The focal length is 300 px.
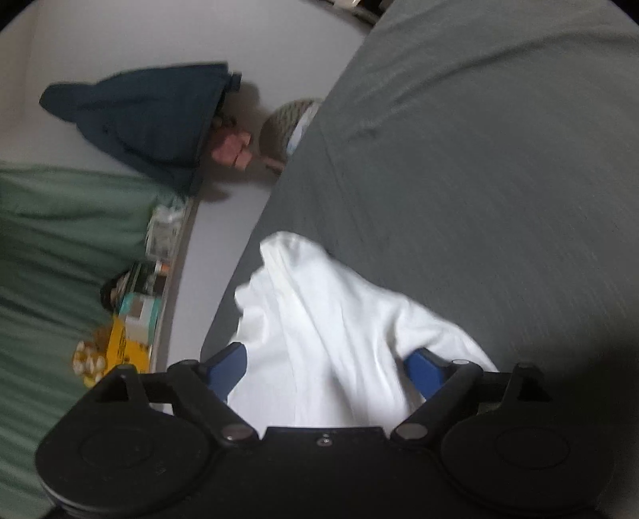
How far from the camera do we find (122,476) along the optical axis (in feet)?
0.139

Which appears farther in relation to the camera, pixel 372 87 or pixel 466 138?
pixel 372 87

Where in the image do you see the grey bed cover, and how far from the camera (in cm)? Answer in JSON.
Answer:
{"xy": [479, 160], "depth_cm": 11.4}

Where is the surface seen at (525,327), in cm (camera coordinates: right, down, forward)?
(6.7, 1.6, 8.3)

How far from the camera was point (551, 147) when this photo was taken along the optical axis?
80 mm

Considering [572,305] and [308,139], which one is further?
[308,139]

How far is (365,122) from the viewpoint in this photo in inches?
8.76

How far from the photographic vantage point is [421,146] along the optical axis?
0.507 ft

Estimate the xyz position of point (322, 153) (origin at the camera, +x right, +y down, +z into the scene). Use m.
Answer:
(-0.003, -0.129, 0.289)

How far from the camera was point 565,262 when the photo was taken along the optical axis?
2.87 inches

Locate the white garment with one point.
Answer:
(319, 319)

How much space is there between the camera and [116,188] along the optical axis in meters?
1.068

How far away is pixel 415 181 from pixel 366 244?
5.0 cm

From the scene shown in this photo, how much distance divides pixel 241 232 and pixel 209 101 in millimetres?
627

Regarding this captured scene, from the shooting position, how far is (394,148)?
17.9 centimetres

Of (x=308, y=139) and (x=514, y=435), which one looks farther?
(x=308, y=139)

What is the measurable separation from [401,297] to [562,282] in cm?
7.3

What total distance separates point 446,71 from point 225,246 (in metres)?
1.203

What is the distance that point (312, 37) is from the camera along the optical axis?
112.8 cm
